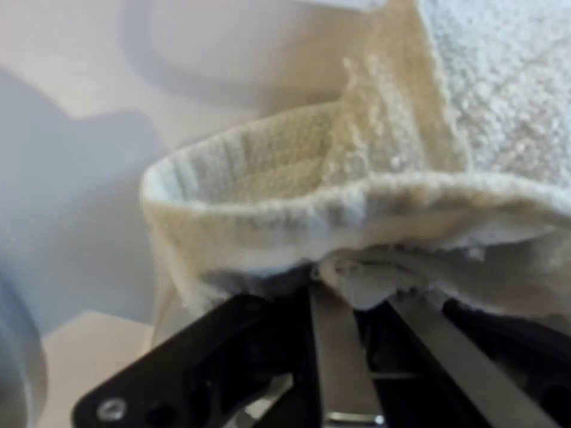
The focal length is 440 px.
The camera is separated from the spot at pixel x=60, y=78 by 10.2 centimetres.
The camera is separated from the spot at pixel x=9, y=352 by 12.9 centimetres.
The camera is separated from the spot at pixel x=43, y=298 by 13.0 centimetres.
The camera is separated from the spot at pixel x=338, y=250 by 10.6 centimetres.
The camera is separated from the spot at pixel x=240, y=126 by 10.5 centimetres.
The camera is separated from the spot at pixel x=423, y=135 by 9.2 centimetres.
